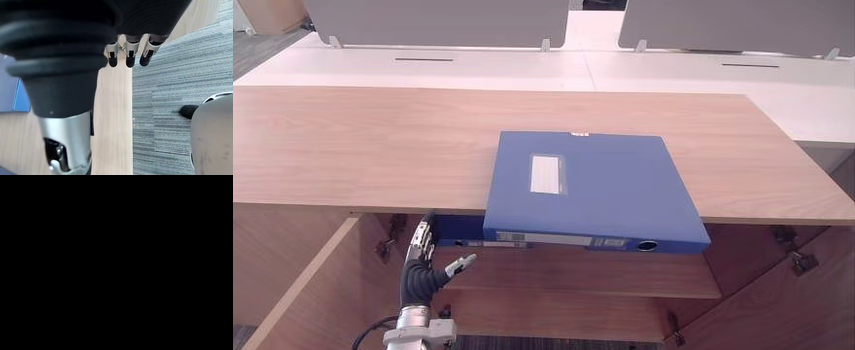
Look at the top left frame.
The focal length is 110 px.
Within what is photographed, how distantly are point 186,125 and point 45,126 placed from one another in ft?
2.027

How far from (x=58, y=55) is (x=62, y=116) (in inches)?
1.24

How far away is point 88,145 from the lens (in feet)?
0.233

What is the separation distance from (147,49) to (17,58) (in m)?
0.135

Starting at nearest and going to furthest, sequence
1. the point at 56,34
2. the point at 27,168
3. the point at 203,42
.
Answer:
1. the point at 56,34
2. the point at 27,168
3. the point at 203,42

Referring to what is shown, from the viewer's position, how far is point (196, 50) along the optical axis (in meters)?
0.577

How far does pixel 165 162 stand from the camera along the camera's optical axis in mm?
526

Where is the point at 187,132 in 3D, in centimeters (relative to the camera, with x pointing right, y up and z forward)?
(35.0, -19.0, 51.1)

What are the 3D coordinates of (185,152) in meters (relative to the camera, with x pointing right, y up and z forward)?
(0.329, -0.280, 0.498)

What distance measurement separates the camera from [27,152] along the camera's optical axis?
30.3 centimetres

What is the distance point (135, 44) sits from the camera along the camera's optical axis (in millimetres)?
130

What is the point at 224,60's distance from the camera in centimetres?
50.5

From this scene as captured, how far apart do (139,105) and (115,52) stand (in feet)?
1.807

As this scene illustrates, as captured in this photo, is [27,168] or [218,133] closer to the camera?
[218,133]

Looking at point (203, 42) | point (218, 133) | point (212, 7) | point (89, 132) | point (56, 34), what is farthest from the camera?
point (203, 42)

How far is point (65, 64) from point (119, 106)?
61.0cm

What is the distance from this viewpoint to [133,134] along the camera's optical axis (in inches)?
24.96

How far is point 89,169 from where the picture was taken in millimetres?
69

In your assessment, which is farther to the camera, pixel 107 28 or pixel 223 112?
pixel 223 112

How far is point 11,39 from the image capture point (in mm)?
44

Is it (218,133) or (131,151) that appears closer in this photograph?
(218,133)

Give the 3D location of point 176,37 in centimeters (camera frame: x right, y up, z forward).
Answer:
(33.2, 28.7, 57.5)

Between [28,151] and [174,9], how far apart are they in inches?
16.64
